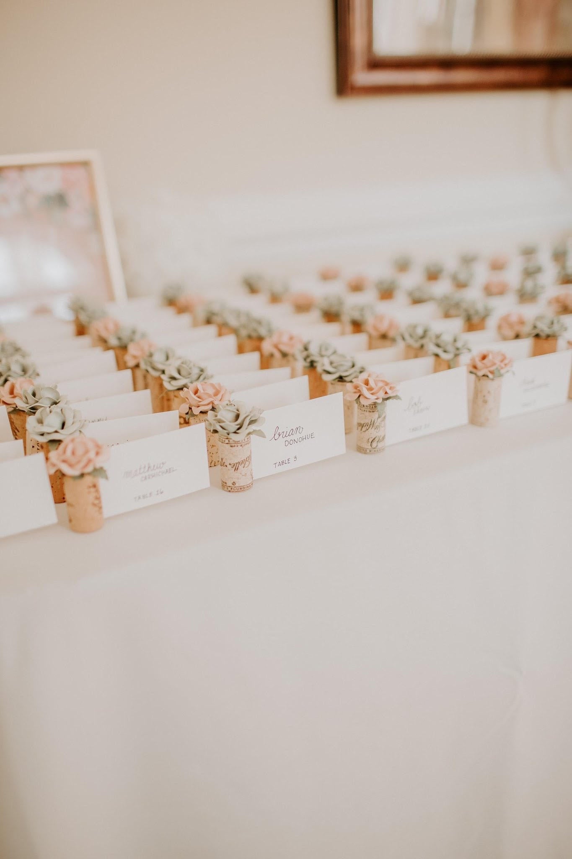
Comparing the place card at (155,470) with the point at (420,428), the object at greater depth is the point at (420,428).
The depth of the pink rose at (77,456) is 47.7 cm.
Behind the sage green succulent at (236,420), at a greater camera distance, sits the point at (475,673), by 8.1 cm.
The distance of the sage green succulent at (236,420) from the place card at (155,470) is about 6.4 cm.
The estimated depth of the wine cork at (235,464) from the camera is 53.9 cm.
The point at (255,683) sits 52.6 cm from the camera.
